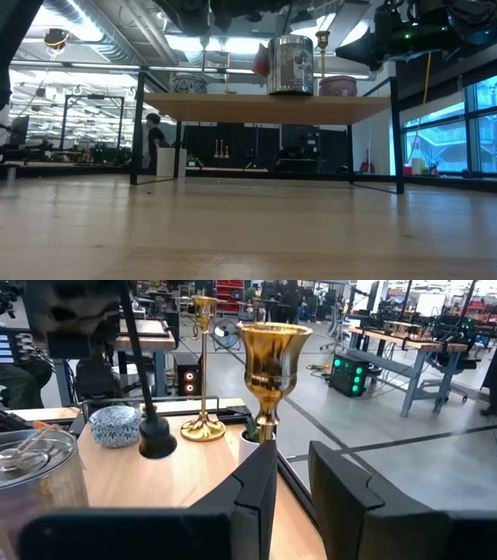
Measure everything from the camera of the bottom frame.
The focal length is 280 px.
Q: Please report the up or down distance, in the wrist camera image, between the gripper's pointing line and the tin near (33, 465).
[1] down by 2 inches
[2] up by 2 inches
A: 1
Q: is the tin near (33, 465) left of the jaws
[1] Yes
[2] No
A: 1
Q: In order to align with the blue-grey candle near (117, 423), should the arm translate left or right?
[1] right
[2] left
A: 2
Q: How much does the wrist need to advance for the fingertips to be even with the tin near (33, 465)?
[1] 5 inches
[2] 2 inches
[3] 1 inch
A: 2
